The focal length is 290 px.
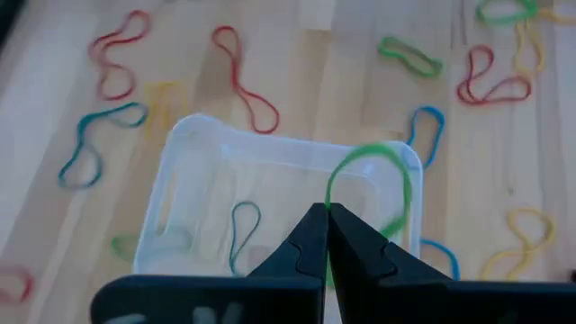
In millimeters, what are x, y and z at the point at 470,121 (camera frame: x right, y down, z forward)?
(193, -48, 310)

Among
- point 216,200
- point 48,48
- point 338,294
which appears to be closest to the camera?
point 338,294

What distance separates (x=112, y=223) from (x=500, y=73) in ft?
1.462

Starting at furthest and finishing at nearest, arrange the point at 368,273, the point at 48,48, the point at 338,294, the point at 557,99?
the point at 48,48 > the point at 557,99 > the point at 338,294 > the point at 368,273

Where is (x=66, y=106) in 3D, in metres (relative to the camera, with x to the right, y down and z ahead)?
(-0.250, -0.066, 0.321)

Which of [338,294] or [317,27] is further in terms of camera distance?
[317,27]

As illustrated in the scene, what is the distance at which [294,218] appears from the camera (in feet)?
0.932

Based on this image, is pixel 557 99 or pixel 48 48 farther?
pixel 48 48

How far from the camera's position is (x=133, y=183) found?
0.298 m

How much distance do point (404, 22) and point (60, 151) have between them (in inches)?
16.28

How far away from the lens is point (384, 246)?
0.070 metres

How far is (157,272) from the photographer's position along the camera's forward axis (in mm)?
275

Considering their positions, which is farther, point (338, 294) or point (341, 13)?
point (341, 13)

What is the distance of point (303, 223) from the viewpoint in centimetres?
8.5

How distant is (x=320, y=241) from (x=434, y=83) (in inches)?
12.30

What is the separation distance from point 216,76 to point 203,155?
0.309ft

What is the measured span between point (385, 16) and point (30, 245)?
455mm

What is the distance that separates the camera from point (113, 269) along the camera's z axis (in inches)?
10.88

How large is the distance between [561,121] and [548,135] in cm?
2.3

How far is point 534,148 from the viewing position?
0.302 metres

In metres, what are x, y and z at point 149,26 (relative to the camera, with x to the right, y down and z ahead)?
(-0.169, -0.168, 0.348)

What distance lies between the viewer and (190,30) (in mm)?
346

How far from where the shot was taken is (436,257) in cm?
27.4
